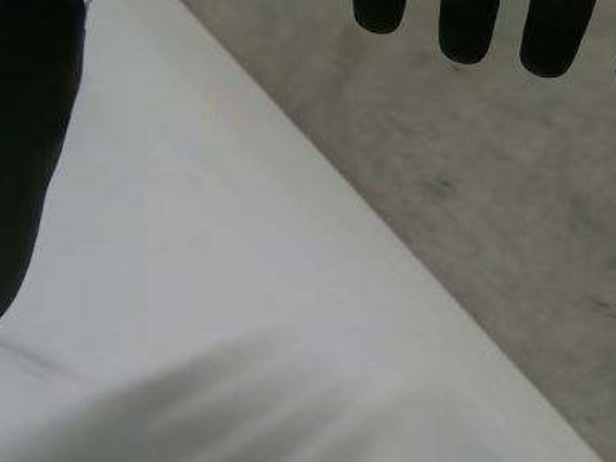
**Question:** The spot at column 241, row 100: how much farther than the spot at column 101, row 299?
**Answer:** Approx. 0.379 m

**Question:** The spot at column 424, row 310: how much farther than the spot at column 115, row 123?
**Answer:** Approx. 0.149 m

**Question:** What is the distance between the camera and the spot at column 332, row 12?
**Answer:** Approx. 0.725 m

